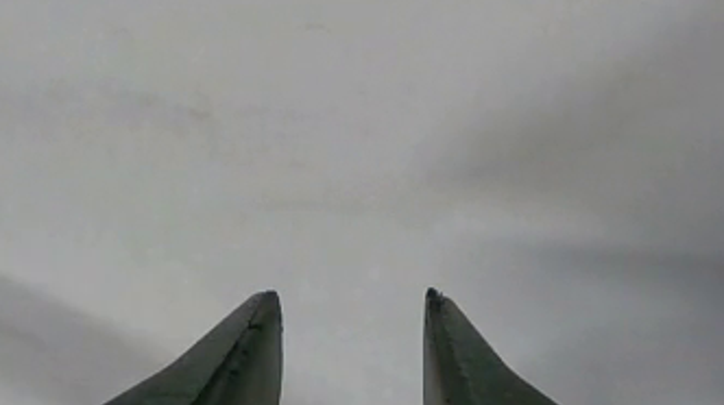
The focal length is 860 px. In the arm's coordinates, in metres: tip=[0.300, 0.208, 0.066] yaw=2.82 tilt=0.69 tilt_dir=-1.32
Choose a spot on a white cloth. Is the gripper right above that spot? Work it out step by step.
White cloth: at (620, 18)
Where the gripper would land: (453, 225)
Gap right in the picture ≈ 0.034 m
Gap up in the picture ≈ 0.047 m
Picture right, in the arm's axes = (cos(yaw), sin(yaw)) = (cos(2.82), sin(2.82)) = (-0.949, 0.316)
Picture up, in the arm's axes = (-sin(yaw), cos(yaw)) = (-0.316, -0.949)
Move = gap right × picture right + gap up × picture up = 0.034 × (-0.949, 0.316) + 0.047 × (-0.316, -0.949) = (-0.047, -0.034) m
Target = tip + move = (0.300, 0.208) + (-0.047, -0.034) = (0.253, 0.174) m
Length of the move = √((-0.047)² + (-0.034)²) = 0.058 m
Lined up (within 0.02 m)? 0.058 ≥ 0.02, so no
